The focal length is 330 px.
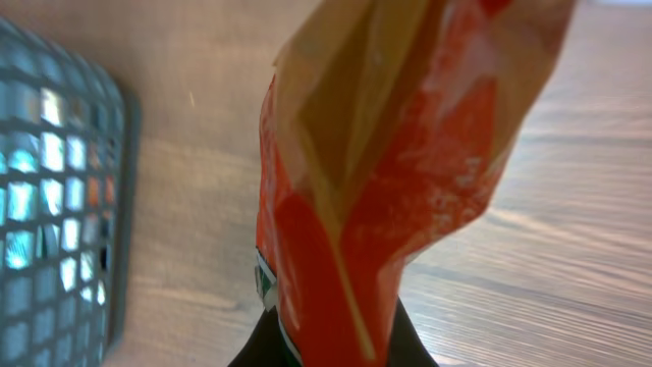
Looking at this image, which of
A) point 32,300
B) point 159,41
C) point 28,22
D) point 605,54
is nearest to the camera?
point 32,300

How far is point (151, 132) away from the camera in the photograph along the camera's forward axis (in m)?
0.38

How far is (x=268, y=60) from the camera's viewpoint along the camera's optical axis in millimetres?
350

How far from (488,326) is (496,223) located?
0.349 ft

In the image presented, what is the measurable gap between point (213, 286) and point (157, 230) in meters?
0.09

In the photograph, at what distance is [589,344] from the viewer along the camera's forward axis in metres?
0.32

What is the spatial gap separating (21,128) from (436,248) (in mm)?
359

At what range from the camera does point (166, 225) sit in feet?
1.25

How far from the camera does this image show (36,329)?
26.7 cm

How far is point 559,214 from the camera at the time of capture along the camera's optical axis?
31.7 centimetres

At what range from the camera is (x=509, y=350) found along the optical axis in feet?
1.09

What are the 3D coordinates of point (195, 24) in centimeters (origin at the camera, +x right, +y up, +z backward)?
(-14.5, 17.5, -36.0)

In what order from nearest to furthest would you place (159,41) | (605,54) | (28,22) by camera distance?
1. (605,54)
2. (159,41)
3. (28,22)

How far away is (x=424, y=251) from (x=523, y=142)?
0.14 meters

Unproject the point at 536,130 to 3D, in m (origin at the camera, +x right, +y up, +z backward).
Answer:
(0.201, 0.052, -0.315)

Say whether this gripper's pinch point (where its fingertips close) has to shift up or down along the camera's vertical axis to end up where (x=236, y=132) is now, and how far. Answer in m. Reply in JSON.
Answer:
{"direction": "up", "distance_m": 0.091}

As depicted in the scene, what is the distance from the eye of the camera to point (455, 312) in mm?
339

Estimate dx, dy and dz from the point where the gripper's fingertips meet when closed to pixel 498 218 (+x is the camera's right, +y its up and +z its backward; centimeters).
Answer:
(17.0, 0.0, -23.1)

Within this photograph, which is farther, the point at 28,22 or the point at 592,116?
the point at 28,22

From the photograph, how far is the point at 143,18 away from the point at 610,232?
53.4cm

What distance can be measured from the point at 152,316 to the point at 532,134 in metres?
0.46

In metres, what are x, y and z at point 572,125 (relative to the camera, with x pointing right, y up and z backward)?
(0.232, 0.056, -0.310)

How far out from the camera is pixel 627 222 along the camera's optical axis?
1.013 ft

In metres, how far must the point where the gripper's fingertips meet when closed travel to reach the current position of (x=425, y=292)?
0.28

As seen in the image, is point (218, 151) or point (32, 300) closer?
point (32, 300)

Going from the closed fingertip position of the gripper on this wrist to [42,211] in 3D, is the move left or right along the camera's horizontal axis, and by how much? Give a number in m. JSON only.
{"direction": "left", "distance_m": 0.222}

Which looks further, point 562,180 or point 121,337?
point 121,337
